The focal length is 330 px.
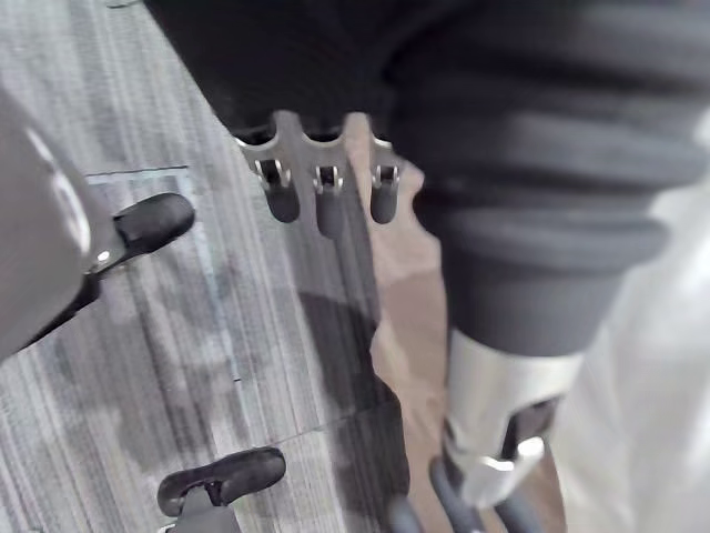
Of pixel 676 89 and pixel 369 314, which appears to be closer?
pixel 676 89

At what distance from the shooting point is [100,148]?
0.488 m

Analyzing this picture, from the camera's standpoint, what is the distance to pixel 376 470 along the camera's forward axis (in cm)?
64.1

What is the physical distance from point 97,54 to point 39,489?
0.635m

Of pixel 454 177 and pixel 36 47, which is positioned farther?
pixel 36 47

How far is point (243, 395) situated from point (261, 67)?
1.895 feet

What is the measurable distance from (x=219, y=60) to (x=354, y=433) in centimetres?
65.4

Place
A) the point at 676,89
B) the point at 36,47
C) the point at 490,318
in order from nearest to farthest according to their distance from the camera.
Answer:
1. the point at 676,89
2. the point at 490,318
3. the point at 36,47

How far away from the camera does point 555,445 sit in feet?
0.652

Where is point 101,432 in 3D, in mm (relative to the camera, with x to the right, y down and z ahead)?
(-392, 232, 497)

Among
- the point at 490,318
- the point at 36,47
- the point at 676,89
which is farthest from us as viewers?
the point at 36,47

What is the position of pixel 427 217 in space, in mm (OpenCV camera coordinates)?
(13, -13, 71)

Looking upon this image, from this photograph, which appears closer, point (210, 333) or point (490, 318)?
point (490, 318)

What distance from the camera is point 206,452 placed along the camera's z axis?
54.3 centimetres

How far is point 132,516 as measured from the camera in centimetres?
50.8

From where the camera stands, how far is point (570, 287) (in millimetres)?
64

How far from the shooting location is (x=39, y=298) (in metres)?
0.175

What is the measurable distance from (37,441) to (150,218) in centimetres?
36.2

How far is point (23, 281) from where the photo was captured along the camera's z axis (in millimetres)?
161

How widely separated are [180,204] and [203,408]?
322 mm

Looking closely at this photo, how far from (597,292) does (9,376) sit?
0.684 meters

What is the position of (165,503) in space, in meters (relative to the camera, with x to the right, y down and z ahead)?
(-0.278, 0.318, 0.468)

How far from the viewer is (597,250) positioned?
0.198 ft
